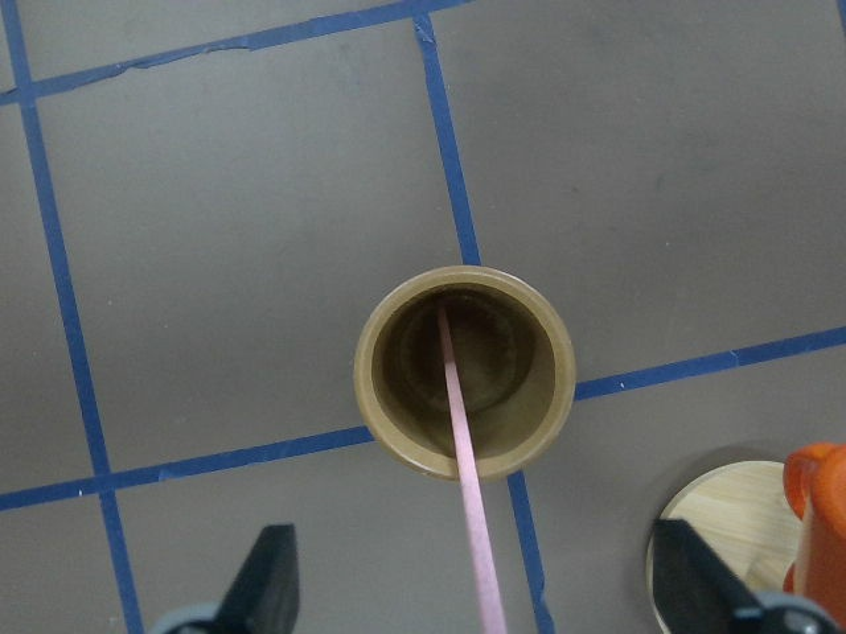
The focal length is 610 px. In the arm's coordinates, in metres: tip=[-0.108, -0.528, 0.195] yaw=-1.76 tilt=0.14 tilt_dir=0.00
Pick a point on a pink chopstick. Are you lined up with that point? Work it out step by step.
Pink chopstick: at (465, 489)
Where the gripper would land: (466, 498)
Error right in the image ≈ 0.000 m
Error up in the image ≈ 0.001 m
Image right, in the arm's axes = (cos(yaw), sin(yaw)) = (cos(-1.76), sin(-1.76)) = (-0.188, -0.982)
Image up, in the arm's axes = (-sin(yaw), cos(yaw)) = (0.982, -0.188)
Move = error right × image right + error up × image up = 0.000 × (-0.188, -0.982) + 0.001 × (0.982, -0.188) = (0.001, 0.000) m
Goal = tip + move = (-0.108, -0.528) + (0.001, 0.000) = (-0.107, -0.528) m
Length of the move = √(0.001² + 0.000²) = 0.001 m
Lined up (within 0.02 m)? 0.001 < 0.02, so yes
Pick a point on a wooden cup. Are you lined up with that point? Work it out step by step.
Wooden cup: at (370, 383)
Where the gripper would land: (466, 498)
Error right in the image ≈ -0.035 m
Error up in the image ≈ 0.037 m
Image right, in the arm's axes = (cos(yaw), sin(yaw)) = (cos(-1.76), sin(-1.76)) = (-0.188, -0.982)
Image up, in the arm's axes = (-sin(yaw), cos(yaw)) = (0.982, -0.188)
Move = error right × image right + error up × image up = -0.035 × (-0.188, -0.982) + 0.037 × (0.982, -0.188) = (0.043, 0.027) m
Goal = tip + move = (-0.108, -0.528) + (0.043, 0.027) = (-0.065, -0.501) m
Length of the move = √(0.043² + 0.027²) = 0.051 m
Lined up (within 0.02 m)? 0.051 ≥ 0.02, so no
